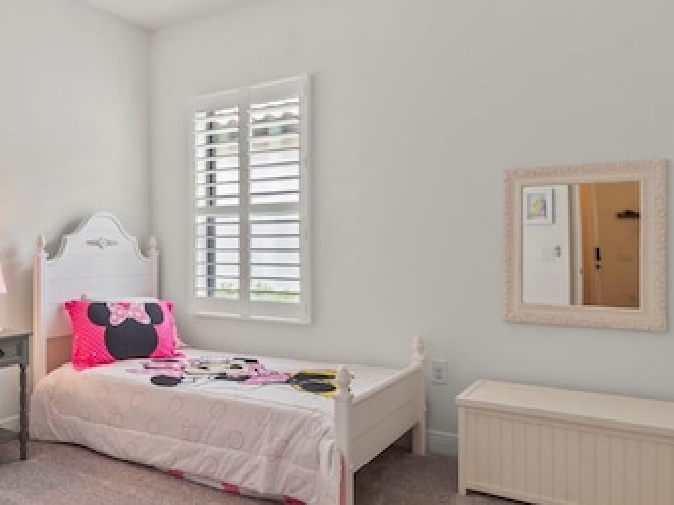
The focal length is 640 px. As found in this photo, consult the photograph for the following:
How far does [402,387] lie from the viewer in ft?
11.2

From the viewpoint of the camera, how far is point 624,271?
10.9 ft

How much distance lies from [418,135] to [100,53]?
2256 millimetres

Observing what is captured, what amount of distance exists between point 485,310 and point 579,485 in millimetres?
979

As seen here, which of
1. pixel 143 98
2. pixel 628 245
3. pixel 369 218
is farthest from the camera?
pixel 143 98

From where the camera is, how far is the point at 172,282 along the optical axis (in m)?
4.60

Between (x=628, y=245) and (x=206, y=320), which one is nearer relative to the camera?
(x=628, y=245)

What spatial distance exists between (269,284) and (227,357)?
568 mm

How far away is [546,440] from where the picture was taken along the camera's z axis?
9.86ft

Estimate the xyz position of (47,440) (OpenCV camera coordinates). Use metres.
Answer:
(-1.70, 1.11, 3.57)

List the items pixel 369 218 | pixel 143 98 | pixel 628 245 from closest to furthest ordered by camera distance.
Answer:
pixel 628 245, pixel 369 218, pixel 143 98

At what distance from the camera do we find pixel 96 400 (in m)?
3.38

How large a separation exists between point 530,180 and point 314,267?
1344mm

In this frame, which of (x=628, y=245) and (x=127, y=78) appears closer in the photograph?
(x=628, y=245)

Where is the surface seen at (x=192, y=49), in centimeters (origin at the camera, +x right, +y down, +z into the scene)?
(-105, -146, 451)

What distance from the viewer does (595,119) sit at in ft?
11.1

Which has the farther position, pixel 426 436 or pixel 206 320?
pixel 206 320

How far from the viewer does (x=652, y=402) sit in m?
3.19

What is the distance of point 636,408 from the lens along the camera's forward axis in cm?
307

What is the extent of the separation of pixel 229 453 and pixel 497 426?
1.23m

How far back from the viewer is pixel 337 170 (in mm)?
4010

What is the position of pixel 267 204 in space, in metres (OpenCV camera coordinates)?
(-0.47, -0.31, 4.20)

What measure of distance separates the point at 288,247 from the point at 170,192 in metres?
1.11
